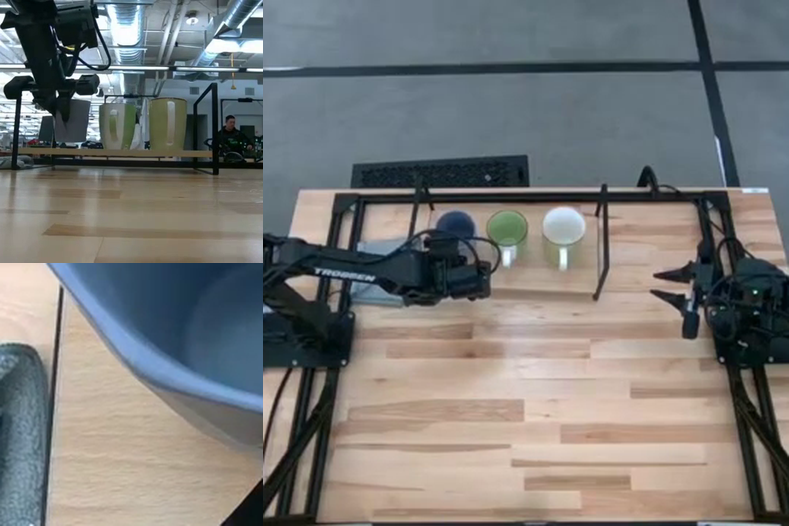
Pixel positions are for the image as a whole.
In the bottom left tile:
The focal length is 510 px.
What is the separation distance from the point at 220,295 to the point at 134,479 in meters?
0.069

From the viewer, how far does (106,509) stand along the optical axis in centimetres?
17.3

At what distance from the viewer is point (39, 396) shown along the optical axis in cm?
24.8

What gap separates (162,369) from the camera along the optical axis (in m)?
0.064

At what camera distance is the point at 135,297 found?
11.7 centimetres

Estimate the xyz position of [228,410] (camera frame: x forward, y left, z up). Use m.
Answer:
(0.065, -0.012, -0.002)

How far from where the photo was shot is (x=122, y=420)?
0.185 m

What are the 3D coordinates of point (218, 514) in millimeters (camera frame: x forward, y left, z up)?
(162, -28, -39)

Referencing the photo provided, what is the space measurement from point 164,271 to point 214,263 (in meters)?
0.020

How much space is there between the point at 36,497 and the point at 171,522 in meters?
0.078

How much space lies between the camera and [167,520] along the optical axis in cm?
16.6

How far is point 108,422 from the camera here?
186 millimetres

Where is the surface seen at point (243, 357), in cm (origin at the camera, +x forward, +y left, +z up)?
(13.8, -3.1, 1.0)

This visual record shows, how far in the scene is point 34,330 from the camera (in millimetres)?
266

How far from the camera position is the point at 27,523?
0.724 feet
